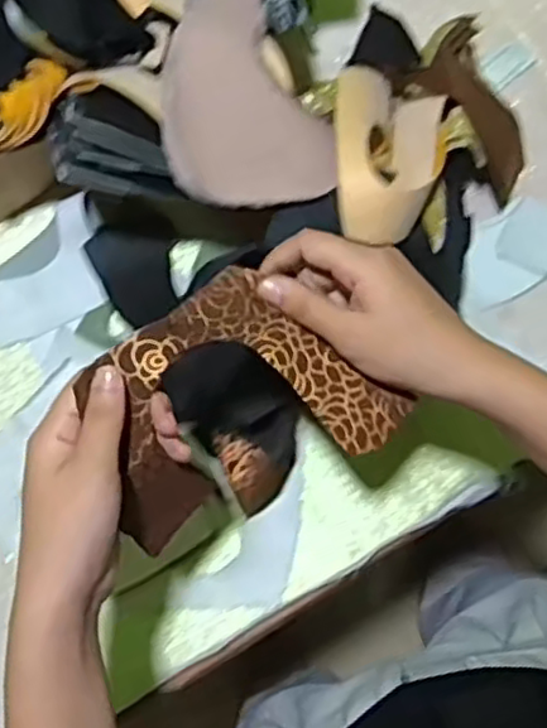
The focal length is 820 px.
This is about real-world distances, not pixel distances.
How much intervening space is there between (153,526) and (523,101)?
0.44 m

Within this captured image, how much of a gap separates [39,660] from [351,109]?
1.192 ft

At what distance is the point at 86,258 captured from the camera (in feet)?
1.96

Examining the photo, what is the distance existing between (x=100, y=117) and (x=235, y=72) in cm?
8.7

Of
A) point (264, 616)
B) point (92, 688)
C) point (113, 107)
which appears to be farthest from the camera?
point (264, 616)

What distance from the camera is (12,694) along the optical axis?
0.36m

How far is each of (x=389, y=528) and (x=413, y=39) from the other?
1.185 feet

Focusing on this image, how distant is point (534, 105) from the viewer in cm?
62.9

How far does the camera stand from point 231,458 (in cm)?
57.3

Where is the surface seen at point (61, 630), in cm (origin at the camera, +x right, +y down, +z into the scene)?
(-9.5, 12.0, 36.8)

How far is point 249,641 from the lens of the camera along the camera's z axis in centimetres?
56.0

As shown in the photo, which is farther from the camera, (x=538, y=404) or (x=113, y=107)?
(x=113, y=107)

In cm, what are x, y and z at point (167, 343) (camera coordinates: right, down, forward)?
(-5.3, -1.0, 40.3)

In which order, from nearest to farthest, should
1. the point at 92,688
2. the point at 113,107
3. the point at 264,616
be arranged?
the point at 92,688 → the point at 113,107 → the point at 264,616

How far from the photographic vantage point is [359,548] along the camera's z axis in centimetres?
56.2

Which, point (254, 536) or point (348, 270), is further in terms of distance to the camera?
point (254, 536)

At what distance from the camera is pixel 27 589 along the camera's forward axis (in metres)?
0.37

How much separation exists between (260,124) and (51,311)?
0.21 metres

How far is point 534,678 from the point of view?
0.47 meters

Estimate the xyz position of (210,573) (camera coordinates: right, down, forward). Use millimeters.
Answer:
(-44, 144, 564)

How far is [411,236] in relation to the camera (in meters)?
0.54

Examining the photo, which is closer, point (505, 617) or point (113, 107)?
point (113, 107)

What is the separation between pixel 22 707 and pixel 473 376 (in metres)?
0.26
